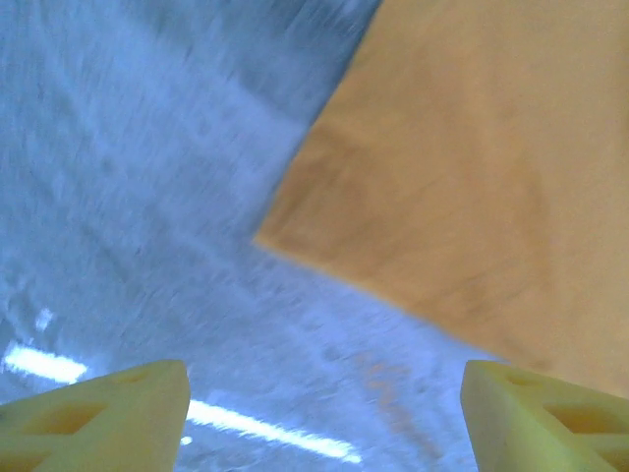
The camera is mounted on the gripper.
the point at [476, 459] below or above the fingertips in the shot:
below
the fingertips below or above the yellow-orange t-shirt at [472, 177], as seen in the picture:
below
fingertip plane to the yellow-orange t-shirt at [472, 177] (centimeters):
9.2
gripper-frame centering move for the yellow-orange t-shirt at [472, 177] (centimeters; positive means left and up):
[-6.3, 2.3]
